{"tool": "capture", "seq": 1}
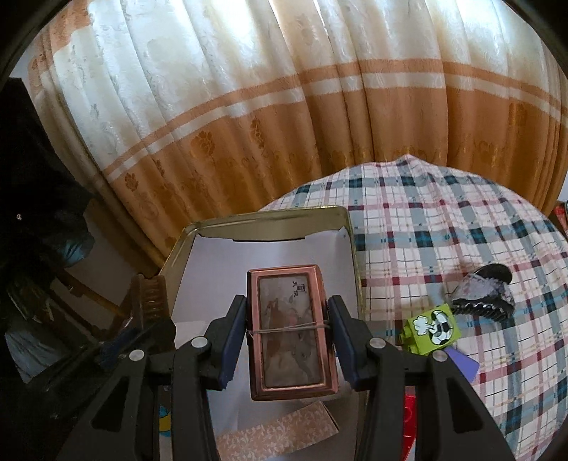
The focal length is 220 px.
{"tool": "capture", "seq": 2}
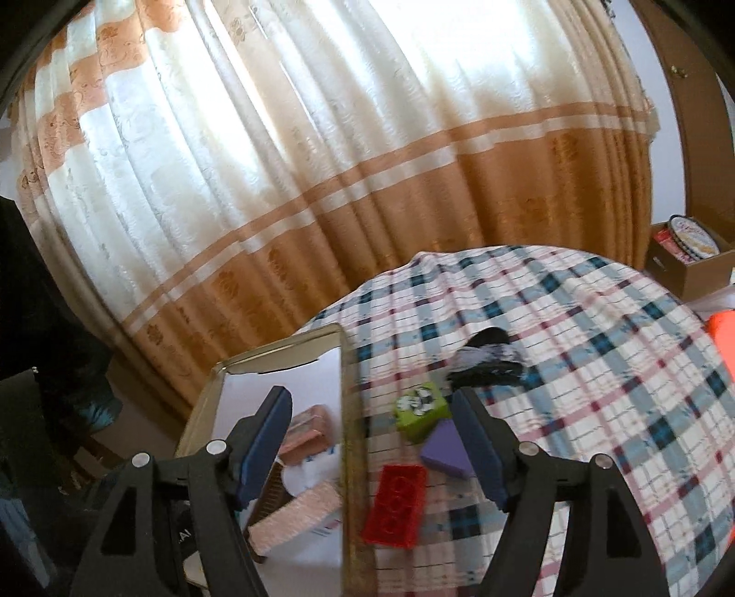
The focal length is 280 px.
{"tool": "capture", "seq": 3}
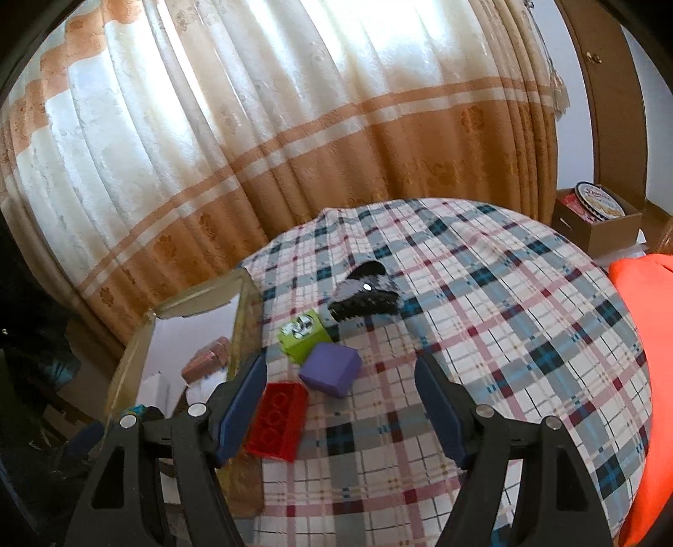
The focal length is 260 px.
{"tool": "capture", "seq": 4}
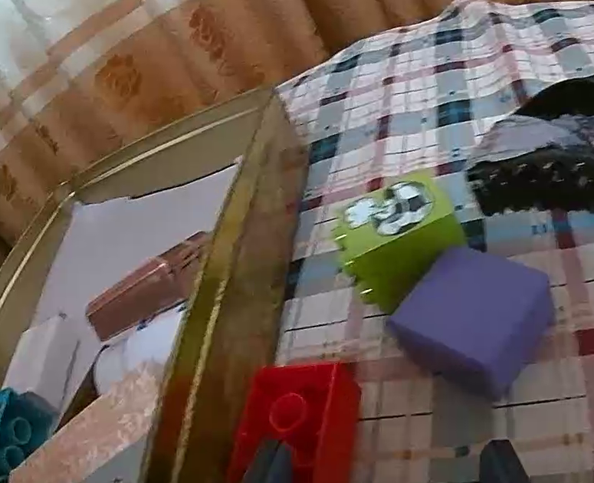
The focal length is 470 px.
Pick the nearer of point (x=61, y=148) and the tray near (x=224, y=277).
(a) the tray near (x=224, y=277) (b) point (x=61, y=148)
a
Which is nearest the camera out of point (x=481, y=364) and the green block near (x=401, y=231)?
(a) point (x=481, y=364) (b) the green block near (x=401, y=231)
a
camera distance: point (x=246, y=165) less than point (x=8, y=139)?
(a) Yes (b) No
a
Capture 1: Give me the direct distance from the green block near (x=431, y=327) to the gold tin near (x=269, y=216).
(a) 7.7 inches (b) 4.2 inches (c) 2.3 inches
a
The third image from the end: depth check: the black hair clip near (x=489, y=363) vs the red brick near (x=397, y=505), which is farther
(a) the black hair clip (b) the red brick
a
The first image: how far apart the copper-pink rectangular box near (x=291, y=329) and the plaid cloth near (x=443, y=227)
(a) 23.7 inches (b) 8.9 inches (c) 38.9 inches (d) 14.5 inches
b
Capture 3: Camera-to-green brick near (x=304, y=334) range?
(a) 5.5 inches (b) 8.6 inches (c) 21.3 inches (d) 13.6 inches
b
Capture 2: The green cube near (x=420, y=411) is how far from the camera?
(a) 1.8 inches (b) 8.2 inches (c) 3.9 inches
b
